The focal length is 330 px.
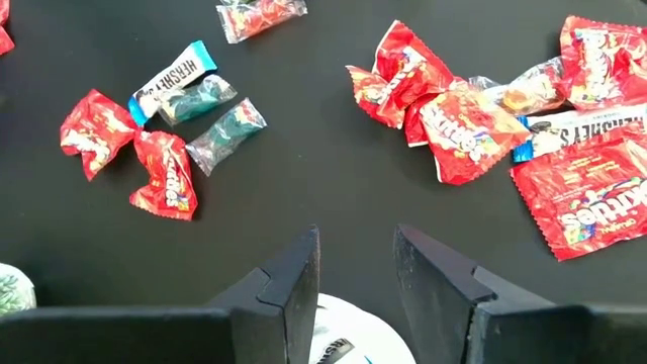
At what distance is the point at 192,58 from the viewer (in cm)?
30.3

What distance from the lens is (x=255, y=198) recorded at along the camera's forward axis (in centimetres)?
28.8

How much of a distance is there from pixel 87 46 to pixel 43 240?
20.7 centimetres

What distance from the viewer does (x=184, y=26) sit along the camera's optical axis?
1.042ft

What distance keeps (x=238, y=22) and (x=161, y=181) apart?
0.159 meters

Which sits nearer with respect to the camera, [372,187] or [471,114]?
[471,114]

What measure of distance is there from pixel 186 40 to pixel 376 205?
24.2 centimetres

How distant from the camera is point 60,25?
1.144ft

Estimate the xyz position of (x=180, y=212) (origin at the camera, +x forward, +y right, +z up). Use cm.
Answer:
(29.2, -13.4, -2.8)

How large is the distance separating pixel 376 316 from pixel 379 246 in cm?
5.4

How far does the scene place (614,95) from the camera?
221 millimetres

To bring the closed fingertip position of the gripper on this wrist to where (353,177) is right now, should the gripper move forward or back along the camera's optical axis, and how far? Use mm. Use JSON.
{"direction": "forward", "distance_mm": 163}

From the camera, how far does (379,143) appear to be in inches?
10.64

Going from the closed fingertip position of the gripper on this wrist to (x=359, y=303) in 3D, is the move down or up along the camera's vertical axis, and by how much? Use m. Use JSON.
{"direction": "down", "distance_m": 0.079}

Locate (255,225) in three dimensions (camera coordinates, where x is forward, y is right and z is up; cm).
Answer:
(28.6, -6.5, -3.9)

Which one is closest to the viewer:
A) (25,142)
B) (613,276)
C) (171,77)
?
(613,276)

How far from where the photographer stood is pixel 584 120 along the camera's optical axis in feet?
0.744

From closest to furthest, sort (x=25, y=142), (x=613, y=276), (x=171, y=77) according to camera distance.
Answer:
(x=613, y=276)
(x=171, y=77)
(x=25, y=142)

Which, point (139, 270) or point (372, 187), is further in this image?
point (139, 270)

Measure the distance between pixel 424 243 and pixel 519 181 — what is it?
0.196 meters

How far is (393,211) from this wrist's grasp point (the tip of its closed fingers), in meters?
0.159

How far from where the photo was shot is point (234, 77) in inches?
11.89

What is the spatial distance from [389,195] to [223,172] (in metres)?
0.149

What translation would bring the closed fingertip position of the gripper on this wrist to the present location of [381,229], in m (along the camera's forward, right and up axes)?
(0.155, 0.031, -0.019)

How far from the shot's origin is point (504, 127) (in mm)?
232

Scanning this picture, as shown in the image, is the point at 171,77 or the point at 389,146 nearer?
the point at 389,146

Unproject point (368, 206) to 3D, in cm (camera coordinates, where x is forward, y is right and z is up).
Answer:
(26.7, 3.2, -2.0)
